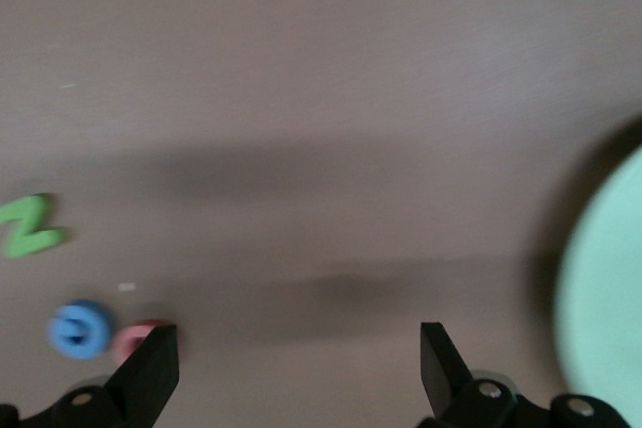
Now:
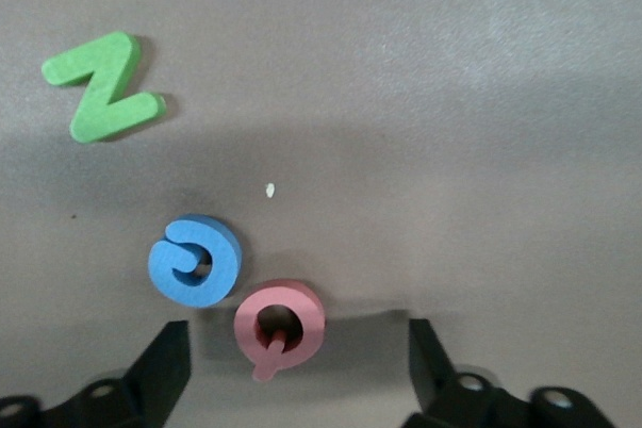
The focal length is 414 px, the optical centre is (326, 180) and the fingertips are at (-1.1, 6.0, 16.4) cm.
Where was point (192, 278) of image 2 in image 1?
[75, 340]
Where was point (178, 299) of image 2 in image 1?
[67, 354]
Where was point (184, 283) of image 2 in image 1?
[70, 344]
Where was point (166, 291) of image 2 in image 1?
[59, 349]
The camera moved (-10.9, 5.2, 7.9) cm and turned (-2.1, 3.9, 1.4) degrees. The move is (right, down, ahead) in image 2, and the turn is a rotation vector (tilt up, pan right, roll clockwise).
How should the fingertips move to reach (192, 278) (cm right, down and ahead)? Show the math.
In image 1: (75, 340)
Lens distortion: small
With the camera's turn undone = (75, 340) rotated by (2.1, -3.9, -1.4) degrees = (43, 336)
Shift in x = 43 - 192 = -149 px
Pixels from centre = 43 - 326 = -283 px
Depth = (focal length * move right - pixels from centre * move ahead) / shift = (414 * (-10.9) - (-283) * 7.9) / (-149) = (-4512.6 - (-2235.7)) / (-149) = -2276.9 / (-149) = 15.3 cm
Right of the camera = (x - centre x) * depth / focal length = (192 - 326) * 15.3 / 414 = -5.0 cm
Down from the camera = (y - centre y) * depth / focal length = (278 - 180) * 15.3 / 414 = 3.6 cm
Offset = (right, down, depth) - fingertips = (-5.0, 3.6, 15.3) - (-1.1, 6.0, 16.4) = (-3.9, -2.4, -1.1) cm
Between the fingers? no
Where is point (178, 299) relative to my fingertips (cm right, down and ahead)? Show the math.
In image 1: (67, 354)
Lens distortion: small
With the camera's turn undone = (67, 354) rotated by (2.1, -3.9, -1.4) degrees = (35, 351)
Shift in x = 35 - 178 = -143 px
Pixels from centre = 35 - 326 = -291 px
Depth = (focal length * move right - pixels from centre * move ahead) / shift = (414 * (-10.9) - (-291) * 7.9) / (-143) = (-4512.6 - (-2298.9)) / (-143) = -2213.7 / (-143) = 15.5 cm
Right of the camera = (x - centre x) * depth / focal length = (178 - 326) * 15.5 / 414 = -5.5 cm
Down from the camera = (y - centre y) * depth / focal length = (299 - 180) * 15.5 / 414 = 4.5 cm
Offset = (right, down, depth) - fingertips = (-5.5, 4.5, 15.5) - (-1.1, 6.0, 16.4) = (-4.4, -1.5, -0.9) cm
Between the fingers? maybe
